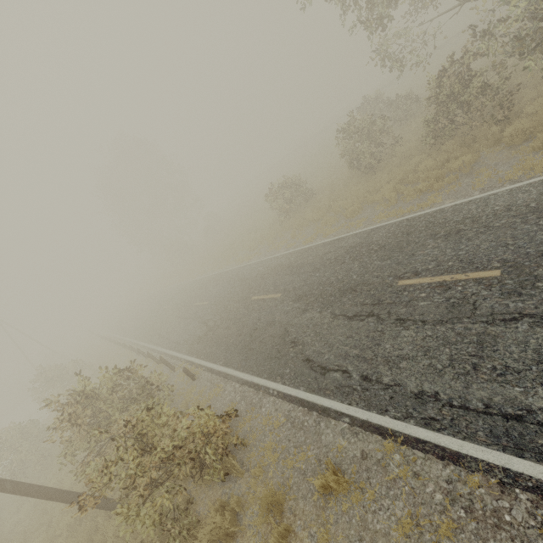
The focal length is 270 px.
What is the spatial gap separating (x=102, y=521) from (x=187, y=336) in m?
8.07

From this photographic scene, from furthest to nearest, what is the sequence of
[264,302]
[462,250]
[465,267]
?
1. [264,302]
2. [462,250]
3. [465,267]

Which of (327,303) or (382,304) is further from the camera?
(327,303)

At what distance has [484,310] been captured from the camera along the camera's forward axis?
5.38m

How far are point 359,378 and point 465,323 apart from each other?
2.45 m

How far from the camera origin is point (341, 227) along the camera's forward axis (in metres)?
13.3

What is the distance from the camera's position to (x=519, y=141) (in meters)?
9.16

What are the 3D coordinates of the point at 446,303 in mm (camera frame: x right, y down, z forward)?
(3902, 709, 6047)

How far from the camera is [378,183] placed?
46.4 ft

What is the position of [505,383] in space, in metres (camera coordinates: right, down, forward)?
(3.73, 1.78, 4.34)

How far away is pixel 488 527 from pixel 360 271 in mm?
6476

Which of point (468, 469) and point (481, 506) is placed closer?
point (481, 506)

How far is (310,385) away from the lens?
6.96 meters

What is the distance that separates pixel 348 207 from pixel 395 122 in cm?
1088

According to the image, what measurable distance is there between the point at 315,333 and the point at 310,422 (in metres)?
2.55

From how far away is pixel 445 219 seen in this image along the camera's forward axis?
27.4 feet

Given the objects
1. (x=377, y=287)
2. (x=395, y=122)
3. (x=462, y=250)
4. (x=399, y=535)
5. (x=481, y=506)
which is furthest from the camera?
(x=395, y=122)

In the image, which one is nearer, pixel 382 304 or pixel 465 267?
pixel 465 267

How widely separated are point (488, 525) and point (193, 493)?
21.0 ft

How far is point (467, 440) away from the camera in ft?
13.6

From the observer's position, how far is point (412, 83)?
1107 inches
